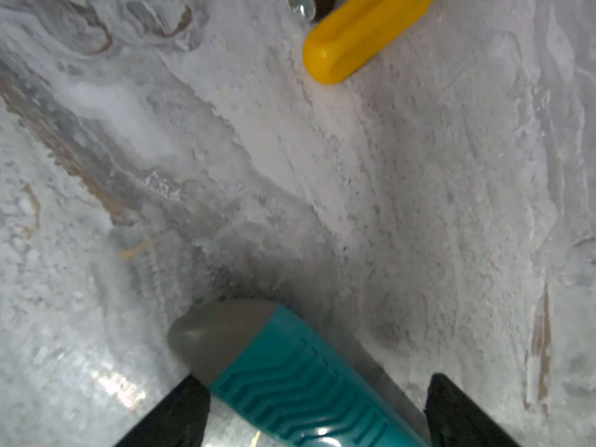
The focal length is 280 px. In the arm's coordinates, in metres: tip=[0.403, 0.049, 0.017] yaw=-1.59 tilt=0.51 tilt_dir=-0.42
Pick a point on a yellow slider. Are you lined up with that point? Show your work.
Yellow slider: at (355, 31)
Spot straight below the gripper: (319, 393)
Gap right in the image ≈ 0.011 m
Gap up in the image ≈ 0.113 m
Image right, in the arm's axes = (cos(yaw), sin(yaw)) = (cos(-1.59), sin(-1.59)) = (-0.019, -1.000)
Image up, in the arm's axes = (-sin(yaw), cos(yaw)) = (1.000, -0.019)
Move = gap right * image right + gap up * image up = 0.011 * (-0.019, -1.000) + 0.113 * (1.000, -0.019) = (0.113, -0.013) m
Target = tip + move = (0.403, 0.049) + (0.113, -0.013) = (0.516, 0.036) m
Length of the move = sqrt(0.113^2 + (-0.013)^2) = 0.114 m
Lined up (within 0.02 m)? 0.114 >= 0.02, so no
